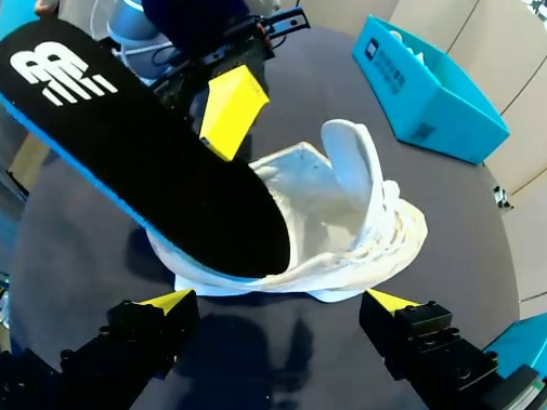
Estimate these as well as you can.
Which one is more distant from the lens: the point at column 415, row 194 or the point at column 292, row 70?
point at column 292, row 70
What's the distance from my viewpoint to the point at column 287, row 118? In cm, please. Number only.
33.9
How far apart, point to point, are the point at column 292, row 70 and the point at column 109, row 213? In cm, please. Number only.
42.0
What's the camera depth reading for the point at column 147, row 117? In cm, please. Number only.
7.8
